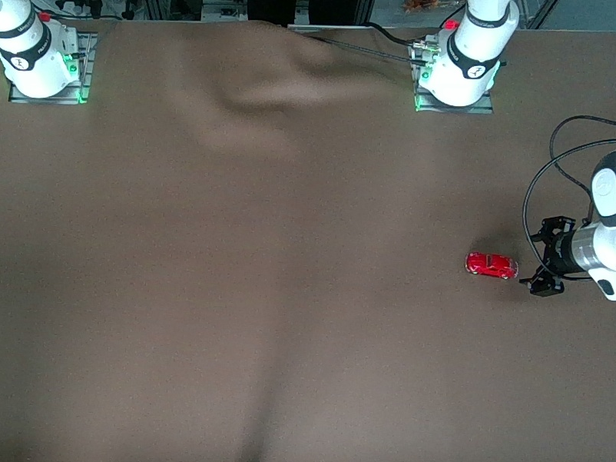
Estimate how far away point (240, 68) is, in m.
1.266
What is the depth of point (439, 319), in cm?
107.6
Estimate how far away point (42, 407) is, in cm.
101.4
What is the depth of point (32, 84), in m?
1.222
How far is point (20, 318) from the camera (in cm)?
107.8
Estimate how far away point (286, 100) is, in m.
1.241
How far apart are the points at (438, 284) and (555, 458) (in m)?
0.406
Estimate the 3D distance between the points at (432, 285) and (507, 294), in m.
0.163
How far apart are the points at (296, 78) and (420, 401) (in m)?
0.809
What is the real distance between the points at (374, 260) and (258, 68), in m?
0.569
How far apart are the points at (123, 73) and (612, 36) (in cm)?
128.2
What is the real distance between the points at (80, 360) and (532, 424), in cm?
93.2
